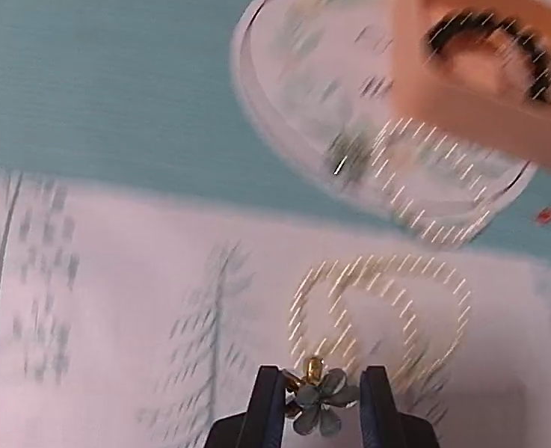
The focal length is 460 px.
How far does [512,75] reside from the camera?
257 millimetres

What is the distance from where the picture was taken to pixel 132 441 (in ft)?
0.53

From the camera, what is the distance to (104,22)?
0.25 m

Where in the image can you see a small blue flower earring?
[323, 402]

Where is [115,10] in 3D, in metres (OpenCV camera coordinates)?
(-0.101, -0.132, 0.251)

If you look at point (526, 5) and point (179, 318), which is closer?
point (179, 318)

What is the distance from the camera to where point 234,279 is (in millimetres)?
196

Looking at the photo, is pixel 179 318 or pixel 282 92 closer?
pixel 179 318

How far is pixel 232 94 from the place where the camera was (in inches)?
9.33

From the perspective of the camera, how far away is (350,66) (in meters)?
0.26

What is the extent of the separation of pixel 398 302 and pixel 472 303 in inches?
1.61

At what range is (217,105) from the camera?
0.23 meters

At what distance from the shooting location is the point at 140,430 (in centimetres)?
16.4

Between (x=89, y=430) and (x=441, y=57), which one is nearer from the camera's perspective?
(x=89, y=430)

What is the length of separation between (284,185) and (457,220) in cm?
9.2

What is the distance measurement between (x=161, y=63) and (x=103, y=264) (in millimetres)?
117

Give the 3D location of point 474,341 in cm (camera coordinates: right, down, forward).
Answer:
(9.5, 5.6, 20.1)

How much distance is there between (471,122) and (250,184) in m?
0.13
